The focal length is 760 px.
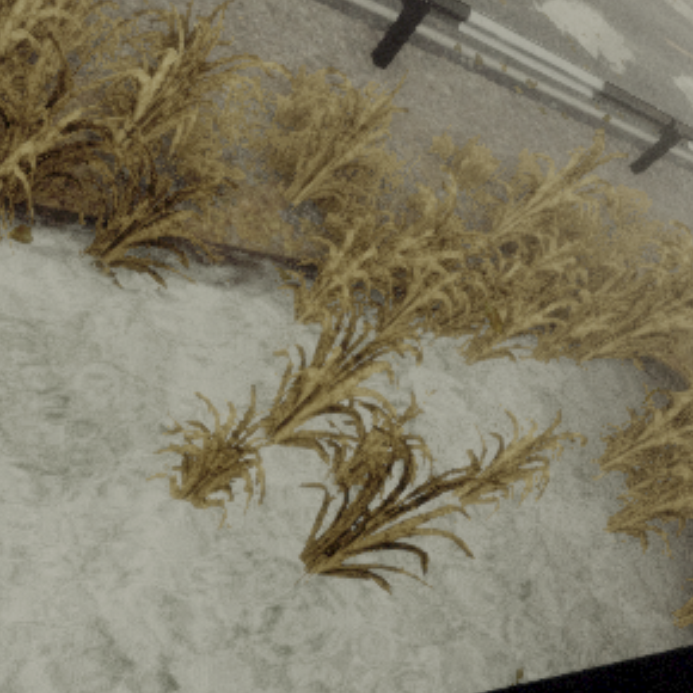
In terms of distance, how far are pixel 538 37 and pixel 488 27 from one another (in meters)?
3.05

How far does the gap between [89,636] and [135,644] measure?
26 cm

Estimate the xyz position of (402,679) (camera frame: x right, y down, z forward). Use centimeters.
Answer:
(42, 240, 535)

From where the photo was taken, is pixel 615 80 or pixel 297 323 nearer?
pixel 297 323

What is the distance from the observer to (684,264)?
24.2ft

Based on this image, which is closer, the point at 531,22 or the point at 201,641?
the point at 201,641

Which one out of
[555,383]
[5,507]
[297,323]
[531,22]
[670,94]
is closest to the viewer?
[5,507]

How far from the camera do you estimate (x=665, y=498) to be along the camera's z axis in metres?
6.62

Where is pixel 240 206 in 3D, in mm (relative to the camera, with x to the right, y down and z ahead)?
(-858, -1159, 6627)

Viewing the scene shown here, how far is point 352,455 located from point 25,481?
2438 millimetres

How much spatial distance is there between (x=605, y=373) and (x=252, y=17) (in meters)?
5.44

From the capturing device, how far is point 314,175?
6636 mm

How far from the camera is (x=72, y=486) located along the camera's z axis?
16.3ft

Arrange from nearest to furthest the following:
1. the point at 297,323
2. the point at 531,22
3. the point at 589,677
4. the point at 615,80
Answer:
the point at 589,677, the point at 297,323, the point at 531,22, the point at 615,80

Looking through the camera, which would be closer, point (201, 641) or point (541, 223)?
point (201, 641)

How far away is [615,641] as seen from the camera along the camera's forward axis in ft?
21.5

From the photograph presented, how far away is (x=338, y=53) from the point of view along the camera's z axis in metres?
8.64

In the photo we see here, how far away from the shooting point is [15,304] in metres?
5.46

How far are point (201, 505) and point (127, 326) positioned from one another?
1.59 m

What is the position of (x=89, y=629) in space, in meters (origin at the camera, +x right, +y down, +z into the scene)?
(-1.48, 1.67, 4.55)

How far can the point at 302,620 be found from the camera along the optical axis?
523cm

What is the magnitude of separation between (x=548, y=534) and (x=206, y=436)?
3852 millimetres

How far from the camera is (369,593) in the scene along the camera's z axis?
5.60m
